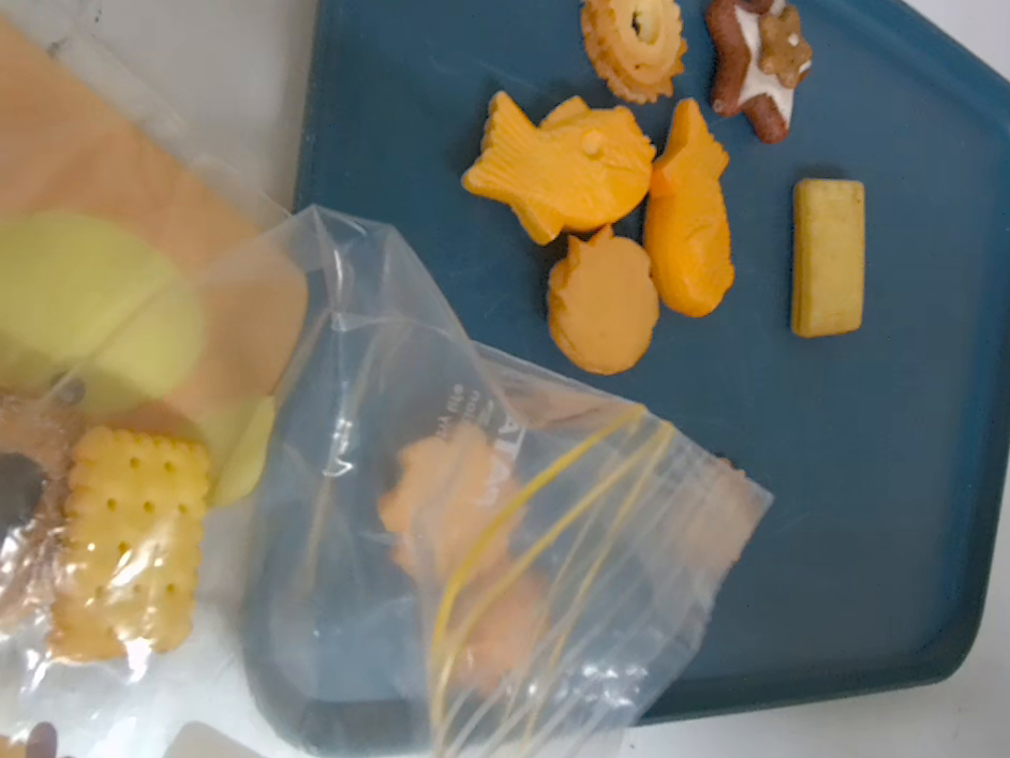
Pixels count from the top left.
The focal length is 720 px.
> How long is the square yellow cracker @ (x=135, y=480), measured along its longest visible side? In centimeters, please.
I'd put the square yellow cracker @ (x=135, y=480) at 4.9 centimeters.
